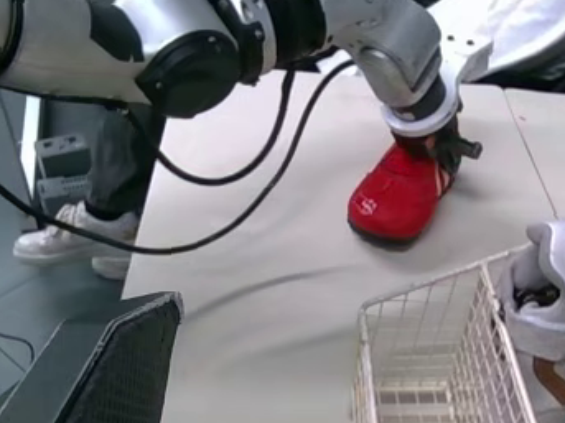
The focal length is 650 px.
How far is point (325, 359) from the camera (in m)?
0.461
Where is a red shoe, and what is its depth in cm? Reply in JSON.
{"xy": [394, 201], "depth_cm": 53.5}
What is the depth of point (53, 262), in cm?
140.5
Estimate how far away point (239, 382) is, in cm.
44.1
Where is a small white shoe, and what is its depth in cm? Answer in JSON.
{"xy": [46, 247], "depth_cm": 136.2}
